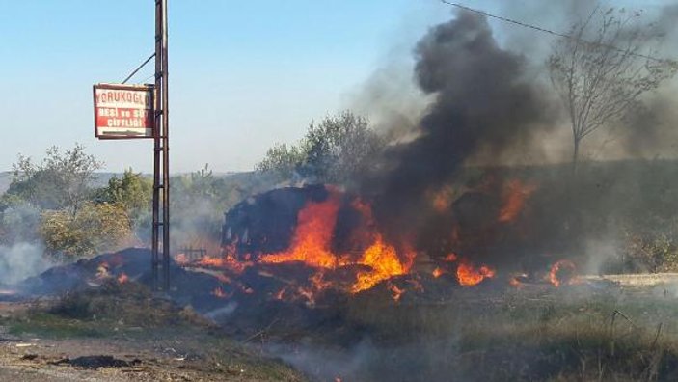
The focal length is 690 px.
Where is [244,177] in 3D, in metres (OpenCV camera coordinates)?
(-9.73, -1.34, 71.19)

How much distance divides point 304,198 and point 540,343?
13858 millimetres

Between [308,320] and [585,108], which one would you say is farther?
[585,108]

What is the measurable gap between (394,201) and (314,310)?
640cm

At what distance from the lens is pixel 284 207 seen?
78.9 ft

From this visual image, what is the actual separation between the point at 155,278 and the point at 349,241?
5.76 metres

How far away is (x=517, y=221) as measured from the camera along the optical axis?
2084cm

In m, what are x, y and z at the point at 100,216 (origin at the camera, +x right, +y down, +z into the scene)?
(-10.96, 1.18, 31.81)

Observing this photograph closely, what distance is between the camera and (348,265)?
18.5m

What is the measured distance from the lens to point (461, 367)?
440 inches

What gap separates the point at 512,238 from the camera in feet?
68.0

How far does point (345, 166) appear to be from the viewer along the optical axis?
42500 mm

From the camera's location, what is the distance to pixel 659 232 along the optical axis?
23.9 meters

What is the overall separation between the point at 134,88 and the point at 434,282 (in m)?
9.80

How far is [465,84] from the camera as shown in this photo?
2209cm

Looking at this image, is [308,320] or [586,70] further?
[586,70]

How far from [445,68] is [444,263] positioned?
6.90 m

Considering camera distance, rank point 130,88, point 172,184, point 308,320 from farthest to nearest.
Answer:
point 172,184
point 130,88
point 308,320

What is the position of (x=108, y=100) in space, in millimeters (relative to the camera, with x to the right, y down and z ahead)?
(-6294, -2462, 18875)

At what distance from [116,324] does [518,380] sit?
9.45 metres

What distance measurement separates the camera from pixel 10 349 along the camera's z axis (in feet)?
39.2

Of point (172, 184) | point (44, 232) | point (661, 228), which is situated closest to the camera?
point (661, 228)
